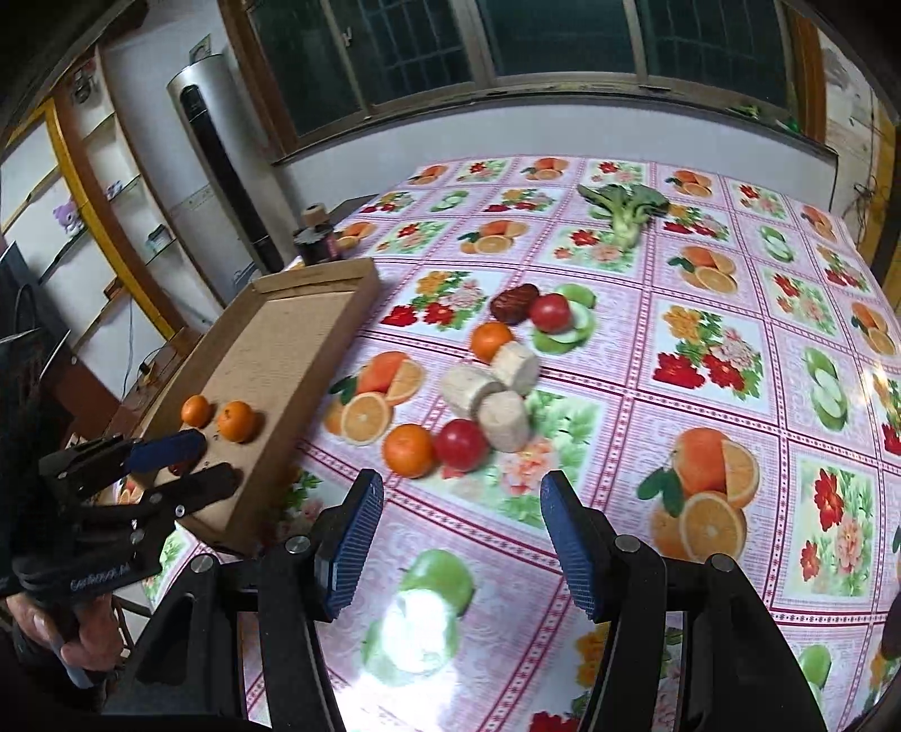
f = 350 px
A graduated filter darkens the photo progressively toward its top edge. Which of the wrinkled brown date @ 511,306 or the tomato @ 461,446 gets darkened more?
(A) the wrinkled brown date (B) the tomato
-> A
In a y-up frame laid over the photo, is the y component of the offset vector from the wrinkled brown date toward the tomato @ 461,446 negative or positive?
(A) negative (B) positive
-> A
